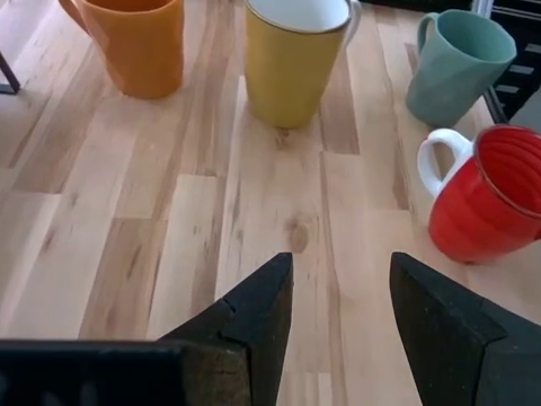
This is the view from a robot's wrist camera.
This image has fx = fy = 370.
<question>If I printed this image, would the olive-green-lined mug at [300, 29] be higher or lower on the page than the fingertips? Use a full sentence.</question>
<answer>In the image, the olive-green-lined mug at [300, 29] appears higher than the fingertips.</answer>
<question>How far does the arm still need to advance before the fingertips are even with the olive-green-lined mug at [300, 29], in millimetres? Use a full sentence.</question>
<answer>Only counting the approach direction, the olive-green-lined mug at [300, 29] is forward of the fingertip plane by 219 millimetres.</answer>
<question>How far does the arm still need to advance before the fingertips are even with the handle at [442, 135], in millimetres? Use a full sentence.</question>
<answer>Only counting the approach direction, the handle at [442, 135] is forward of the fingertip plane by 204 millimetres.</answer>
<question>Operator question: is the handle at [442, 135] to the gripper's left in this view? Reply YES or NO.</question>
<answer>NO</answer>
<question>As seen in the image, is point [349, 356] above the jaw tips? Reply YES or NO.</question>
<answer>NO.</answer>
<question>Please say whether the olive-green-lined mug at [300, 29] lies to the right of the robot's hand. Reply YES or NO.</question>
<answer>NO</answer>
